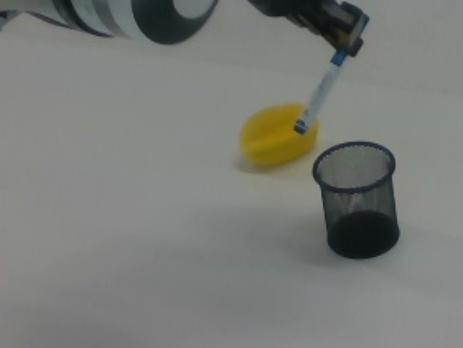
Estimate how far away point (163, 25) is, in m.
0.783
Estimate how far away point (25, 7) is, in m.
0.826
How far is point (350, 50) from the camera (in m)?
1.036
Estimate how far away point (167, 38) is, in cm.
79.7
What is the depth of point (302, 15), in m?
0.959
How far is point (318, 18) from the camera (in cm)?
96.4
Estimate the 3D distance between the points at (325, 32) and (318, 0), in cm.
5.6
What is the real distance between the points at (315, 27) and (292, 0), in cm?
6.3
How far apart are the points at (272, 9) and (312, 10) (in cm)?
4.2
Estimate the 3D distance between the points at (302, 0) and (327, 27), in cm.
6.8
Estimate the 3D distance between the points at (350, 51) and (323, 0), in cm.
10.5
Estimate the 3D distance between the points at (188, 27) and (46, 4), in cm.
12.7
